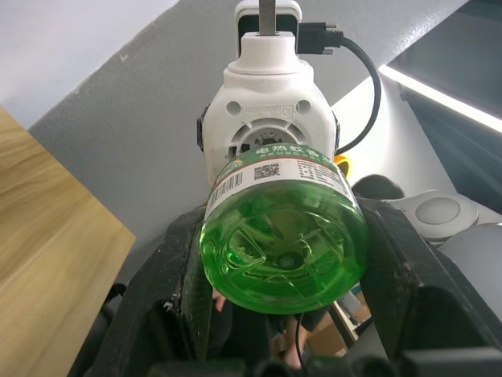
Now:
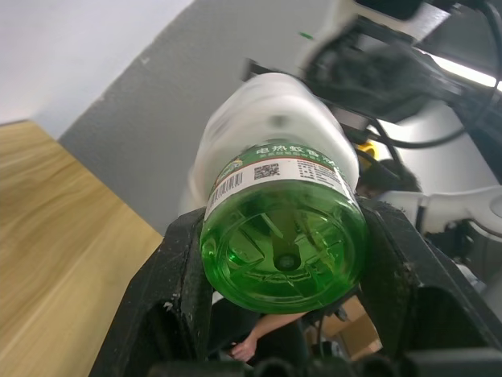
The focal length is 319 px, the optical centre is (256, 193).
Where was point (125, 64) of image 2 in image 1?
[103, 60]
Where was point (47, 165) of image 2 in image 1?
[15, 152]
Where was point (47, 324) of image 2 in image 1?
[3, 307]
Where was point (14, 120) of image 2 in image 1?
out of view
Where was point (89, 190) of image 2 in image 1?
[58, 180]
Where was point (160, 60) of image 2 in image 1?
[139, 58]
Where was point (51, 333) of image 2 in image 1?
[7, 316]
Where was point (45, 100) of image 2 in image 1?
[17, 87]
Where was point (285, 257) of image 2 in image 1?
on the gripper
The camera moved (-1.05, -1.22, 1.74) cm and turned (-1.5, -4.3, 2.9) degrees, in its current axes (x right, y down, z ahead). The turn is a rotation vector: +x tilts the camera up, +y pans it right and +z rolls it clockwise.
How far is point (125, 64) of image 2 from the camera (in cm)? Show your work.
Match in image 1: (103, 60)
Lens distortion: small
With the camera's turn undone = (103, 60) rotated by (1.5, 4.3, -2.9) degrees = (124, 62)
Parallax in y = 62 - 64 = -2 px, too small to triangulate
Depth by eye ≈ 57.4 cm
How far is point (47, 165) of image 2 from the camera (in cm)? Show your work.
Match in image 1: (15, 152)
Lens distortion: too large to triangulate
Depth by eye ≈ 42.0 cm
